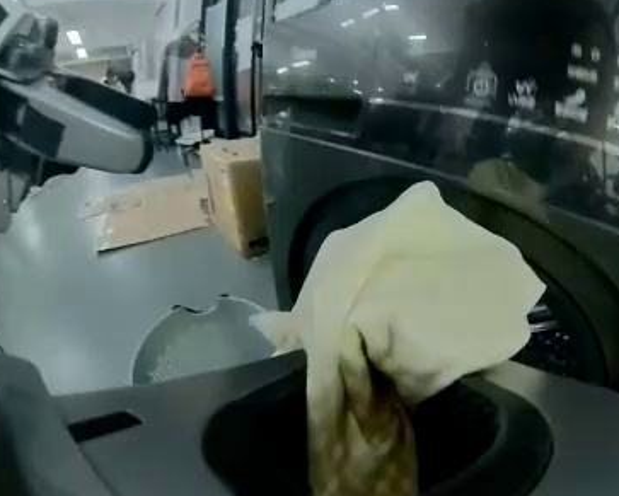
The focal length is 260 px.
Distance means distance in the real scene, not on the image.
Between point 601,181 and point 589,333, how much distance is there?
0.126 meters

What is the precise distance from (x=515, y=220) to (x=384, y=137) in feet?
0.392

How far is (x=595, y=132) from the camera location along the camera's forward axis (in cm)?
7.3

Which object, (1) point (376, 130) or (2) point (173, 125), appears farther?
(2) point (173, 125)

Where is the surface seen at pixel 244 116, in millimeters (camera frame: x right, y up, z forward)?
(-748, 1371, 2621)

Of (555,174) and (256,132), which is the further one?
(256,132)

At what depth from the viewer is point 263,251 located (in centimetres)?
135.6

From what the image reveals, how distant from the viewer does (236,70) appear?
8.123 ft

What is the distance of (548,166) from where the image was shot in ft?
0.331

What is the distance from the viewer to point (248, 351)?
75.1 cm

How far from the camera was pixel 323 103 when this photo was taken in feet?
0.760

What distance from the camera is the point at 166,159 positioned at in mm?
3048

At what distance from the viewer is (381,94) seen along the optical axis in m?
0.175

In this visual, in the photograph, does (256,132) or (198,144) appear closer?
(256,132)

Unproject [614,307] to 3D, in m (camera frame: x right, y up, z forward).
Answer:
(0.195, -0.049, 0.094)

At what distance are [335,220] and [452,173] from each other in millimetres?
154

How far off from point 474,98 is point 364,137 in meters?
0.100

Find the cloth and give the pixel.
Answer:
[411, 290]
